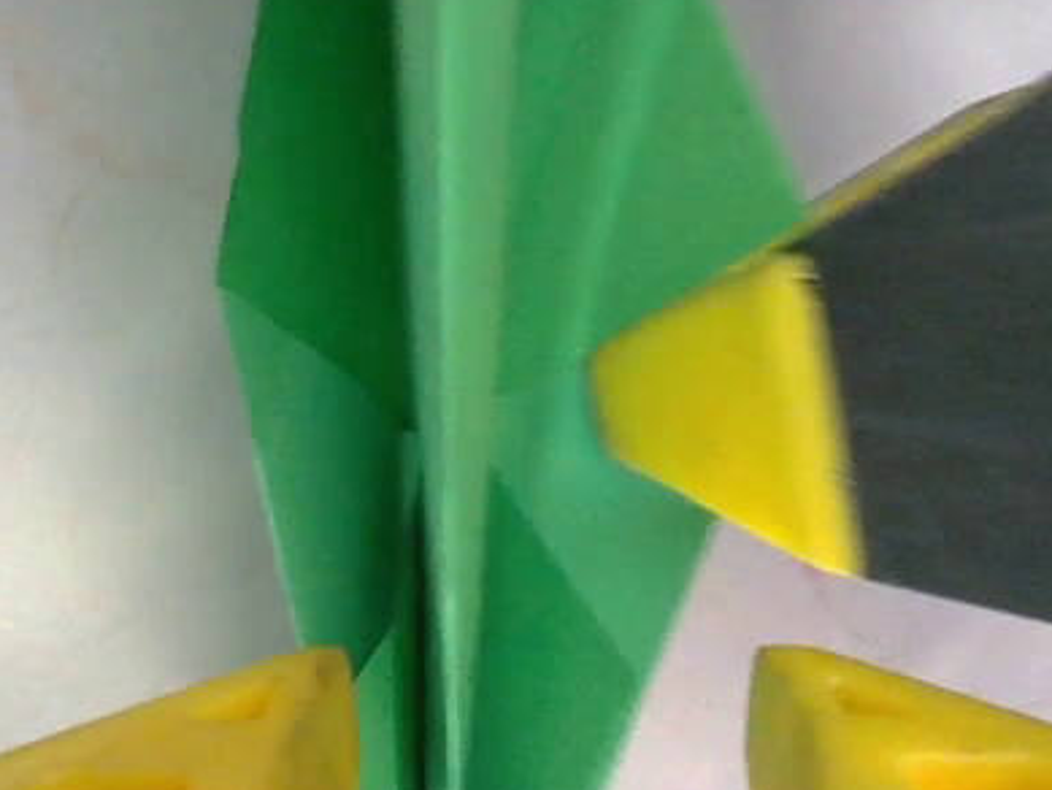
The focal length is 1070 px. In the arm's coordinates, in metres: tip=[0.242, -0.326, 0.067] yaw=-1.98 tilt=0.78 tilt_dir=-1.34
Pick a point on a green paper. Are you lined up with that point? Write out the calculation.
Green paper: pixel (409, 382)
Going straight down, the gripper lands at: (327, 597)
Gap right in the image ≈ 0.011 m
Gap up in the image ≈ 0.024 m
Image right, in the arm's axes = (cos(yaw), sin(yaw)) = (cos(-1.98), sin(-1.98)) = (-0.398, -0.917)
Image up, in the arm's axes = (-sin(yaw), cos(yaw)) = (0.917, -0.398)
Move = gap right × image right + gap up × image up = 0.011 × (-0.398, -0.917) + 0.024 × (0.917, -0.398) = (0.018, -0.020) m
New position = tip + move = (0.242, -0.326) + (0.018, -0.020) = (0.260, -0.346) m
Length of the move = √(0.018² + (-0.020)²) = 0.027 m
Lined up (within 0.02 m)? 0.027 ≥ 0.02, so no
